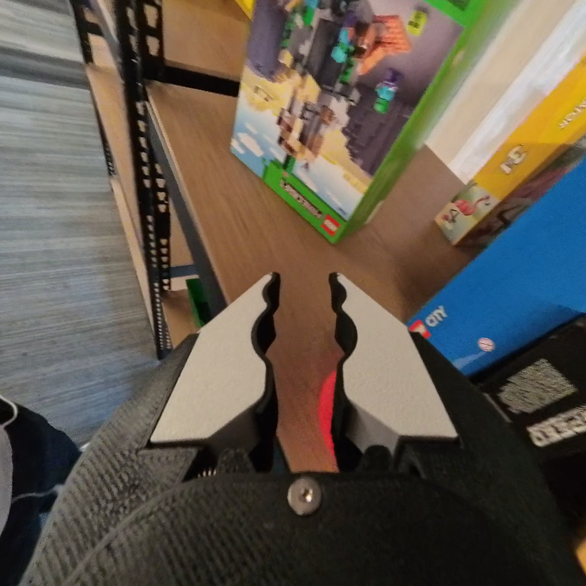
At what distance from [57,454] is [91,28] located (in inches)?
82.90

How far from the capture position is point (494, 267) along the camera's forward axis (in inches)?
8.33

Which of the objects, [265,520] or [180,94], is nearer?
[265,520]

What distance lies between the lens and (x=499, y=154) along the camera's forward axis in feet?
1.207

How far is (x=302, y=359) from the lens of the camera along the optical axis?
239 mm

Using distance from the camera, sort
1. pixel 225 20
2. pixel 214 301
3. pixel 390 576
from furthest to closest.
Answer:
1. pixel 225 20
2. pixel 214 301
3. pixel 390 576

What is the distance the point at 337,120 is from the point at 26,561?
0.606 m

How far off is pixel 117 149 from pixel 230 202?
3.443ft

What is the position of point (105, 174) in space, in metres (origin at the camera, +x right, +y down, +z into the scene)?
(-1.194, -0.758, 1.922)

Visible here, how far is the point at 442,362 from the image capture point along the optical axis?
7.9 cm

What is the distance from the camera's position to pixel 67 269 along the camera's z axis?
147.7cm

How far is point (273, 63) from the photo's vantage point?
0.947 ft

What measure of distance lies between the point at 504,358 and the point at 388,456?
21.8 centimetres

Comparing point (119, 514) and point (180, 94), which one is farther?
point (180, 94)

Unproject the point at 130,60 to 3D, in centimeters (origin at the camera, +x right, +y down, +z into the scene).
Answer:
(-24.6, -35.6, 46.2)

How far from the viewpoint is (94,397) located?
3.909 ft

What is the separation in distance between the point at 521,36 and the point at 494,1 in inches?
19.88

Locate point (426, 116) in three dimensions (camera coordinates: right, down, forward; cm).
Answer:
(12.1, -15.7, 24.8)

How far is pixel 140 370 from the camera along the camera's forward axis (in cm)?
129.9

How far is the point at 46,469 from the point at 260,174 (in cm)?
48.5

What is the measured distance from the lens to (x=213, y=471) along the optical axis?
6.6cm

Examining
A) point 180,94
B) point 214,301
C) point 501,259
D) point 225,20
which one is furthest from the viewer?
point 225,20

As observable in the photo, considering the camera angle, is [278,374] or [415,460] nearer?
[415,460]
